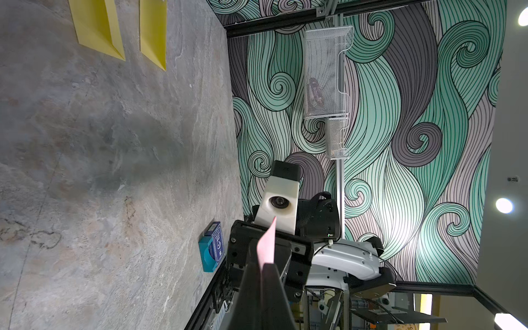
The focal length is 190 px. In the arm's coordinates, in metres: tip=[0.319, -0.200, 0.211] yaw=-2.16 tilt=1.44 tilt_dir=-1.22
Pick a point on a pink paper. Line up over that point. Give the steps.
Pink paper: at (266, 242)
Where the gripper would land: left of the image
Offset right in the image ~ 0.004 m
Offset up in the image ~ 0.014 m
Image right, in the arm's axes = (cos(yaw), sin(yaw)) = (cos(-2.16), sin(-2.16)) = (-0.556, -0.831)
Image up, in the arm's axes = (-sin(yaw), cos(yaw)) = (0.831, -0.556)
Move = offset right * image right + offset up * image up = 0.004 * (-0.556, -0.831) + 0.014 * (0.831, -0.556) = (0.009, -0.011) m
New position = tip + move = (0.319, -0.200) + (0.009, -0.011) = (0.328, -0.211) m
Length of the move = sqrt(0.009**2 + (-0.011)**2) = 0.014 m
Lined up before moving (within 0.02 m)? 0.014 < 0.02, so yes
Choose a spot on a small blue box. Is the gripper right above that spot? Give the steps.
Small blue box: at (211, 242)
Where the gripper would land: left of the image
Offset right in the image ~ 0.340 m
Offset up in the image ~ 0.051 m
Image right, in the arm's axes = (cos(yaw), sin(yaw)) = (cos(-2.16), sin(-2.16)) = (-0.556, -0.831)
Image up, in the arm's axes = (-sin(yaw), cos(yaw)) = (0.831, -0.556)
Move = offset right * image right + offset up * image up = 0.340 * (-0.556, -0.831) + 0.051 * (0.831, -0.556) = (-0.147, -0.311) m
New position = tip + move = (0.319, -0.200) + (-0.147, -0.311) = (0.172, -0.511) m
Length of the move = sqrt((-0.147)**2 + (-0.311)**2) = 0.344 m
Lined up (within 0.02 m)? 0.344 >= 0.02, so no
